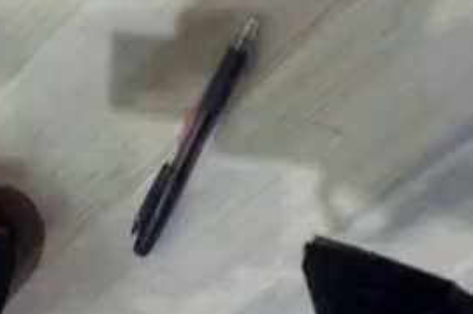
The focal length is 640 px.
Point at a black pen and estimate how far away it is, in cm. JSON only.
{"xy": [196, 135], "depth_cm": 33.3}
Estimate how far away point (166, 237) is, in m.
0.369
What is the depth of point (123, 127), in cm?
34.9
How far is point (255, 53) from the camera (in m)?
0.318
